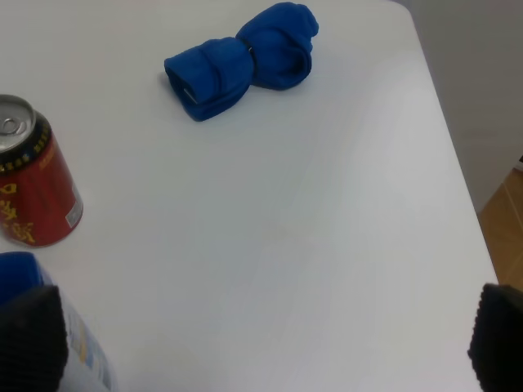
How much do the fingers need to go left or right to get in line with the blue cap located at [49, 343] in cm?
About 5.1 cm left.
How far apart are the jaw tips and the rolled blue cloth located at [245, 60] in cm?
Something like 40.7 cm.
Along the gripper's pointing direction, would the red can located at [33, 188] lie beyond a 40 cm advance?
No.
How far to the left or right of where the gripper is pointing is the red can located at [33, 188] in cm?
Around 16.3 cm left.
